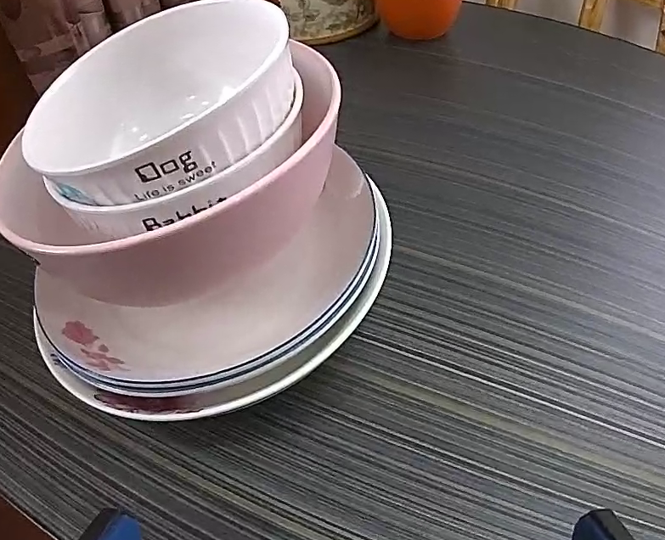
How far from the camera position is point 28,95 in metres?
0.808

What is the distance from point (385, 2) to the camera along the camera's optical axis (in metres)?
0.413

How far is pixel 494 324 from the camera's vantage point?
24.1cm

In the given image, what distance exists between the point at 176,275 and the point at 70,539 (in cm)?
13.1

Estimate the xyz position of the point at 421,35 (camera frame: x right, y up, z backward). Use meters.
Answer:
(0.076, 0.213, -0.433)

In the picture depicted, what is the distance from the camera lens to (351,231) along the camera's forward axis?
236mm

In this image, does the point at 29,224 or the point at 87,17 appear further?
the point at 87,17

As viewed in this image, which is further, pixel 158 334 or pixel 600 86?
pixel 600 86

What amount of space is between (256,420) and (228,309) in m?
0.051

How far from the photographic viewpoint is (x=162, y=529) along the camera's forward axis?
192 millimetres

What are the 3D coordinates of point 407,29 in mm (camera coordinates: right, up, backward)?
(62, 216, -428)

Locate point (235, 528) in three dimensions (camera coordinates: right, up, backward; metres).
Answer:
(-0.040, -0.102, -0.190)

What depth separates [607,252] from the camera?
0.869 feet

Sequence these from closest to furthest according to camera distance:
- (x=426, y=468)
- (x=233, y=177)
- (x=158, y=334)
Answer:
(x=233, y=177)
(x=426, y=468)
(x=158, y=334)

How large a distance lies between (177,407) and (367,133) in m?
0.228

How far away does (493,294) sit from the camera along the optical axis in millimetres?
253

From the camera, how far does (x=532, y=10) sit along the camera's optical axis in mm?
644

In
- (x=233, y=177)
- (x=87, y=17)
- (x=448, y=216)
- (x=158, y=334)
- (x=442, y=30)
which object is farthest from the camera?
(x=87, y=17)

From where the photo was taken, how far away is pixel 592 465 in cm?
19.1

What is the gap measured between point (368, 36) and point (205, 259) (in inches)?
14.13

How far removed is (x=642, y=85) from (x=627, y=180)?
158 mm

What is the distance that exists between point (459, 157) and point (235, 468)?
229 millimetres

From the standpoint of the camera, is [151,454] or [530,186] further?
[530,186]
